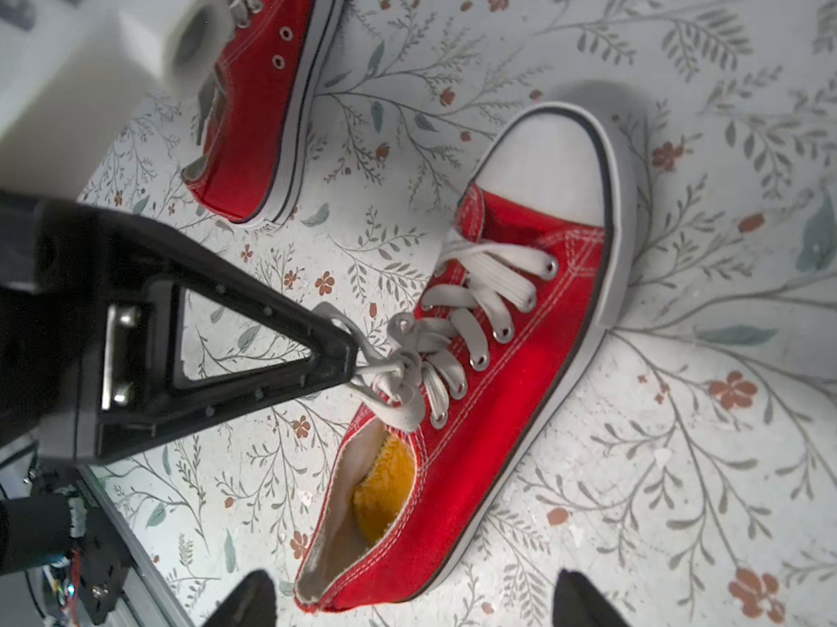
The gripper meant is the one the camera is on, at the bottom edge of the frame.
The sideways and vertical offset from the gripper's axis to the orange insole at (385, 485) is 0.7 inches left and 2.8 inches down.
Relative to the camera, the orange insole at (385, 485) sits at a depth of 8.9 inches.
